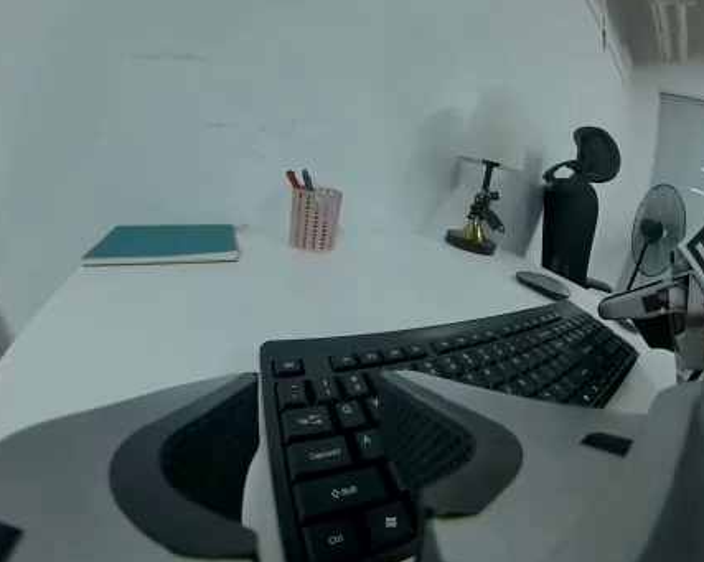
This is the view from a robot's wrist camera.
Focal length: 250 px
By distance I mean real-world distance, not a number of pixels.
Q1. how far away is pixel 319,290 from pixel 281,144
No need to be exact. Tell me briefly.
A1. 0.29 m or so.

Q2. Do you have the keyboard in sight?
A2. yes

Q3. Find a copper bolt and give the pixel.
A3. I can't find the copper bolt in this picture.

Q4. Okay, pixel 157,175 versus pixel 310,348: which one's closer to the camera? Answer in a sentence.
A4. Pixel 310,348 is closer.

